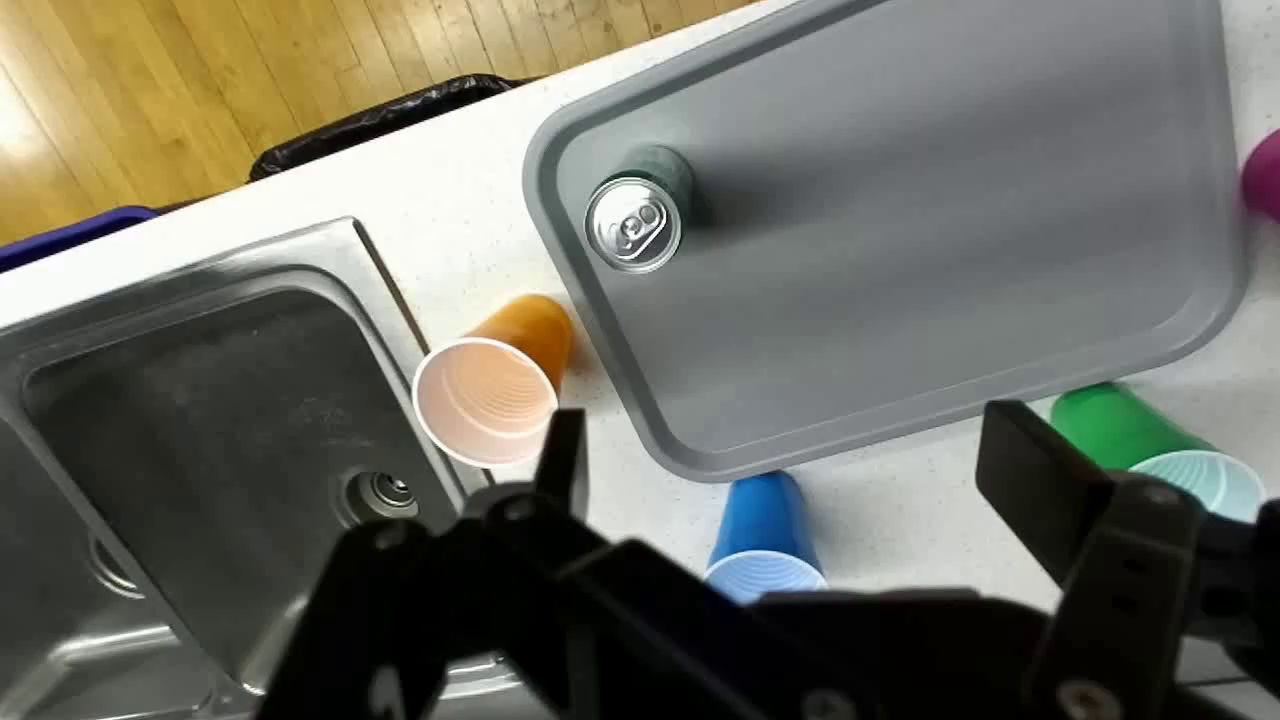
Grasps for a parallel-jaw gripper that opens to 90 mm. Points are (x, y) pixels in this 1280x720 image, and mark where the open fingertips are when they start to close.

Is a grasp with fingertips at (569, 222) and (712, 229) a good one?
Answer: Yes

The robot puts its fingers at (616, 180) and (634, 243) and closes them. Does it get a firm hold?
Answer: No

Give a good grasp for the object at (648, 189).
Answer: [[581, 179], [699, 241]]

